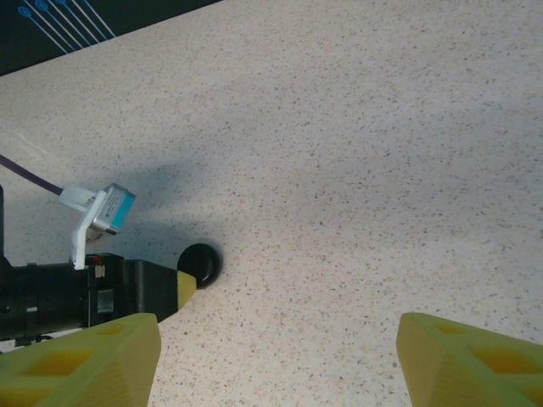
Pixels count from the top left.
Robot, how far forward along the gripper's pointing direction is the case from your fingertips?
roughly 218mm

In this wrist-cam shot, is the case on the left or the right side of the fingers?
left

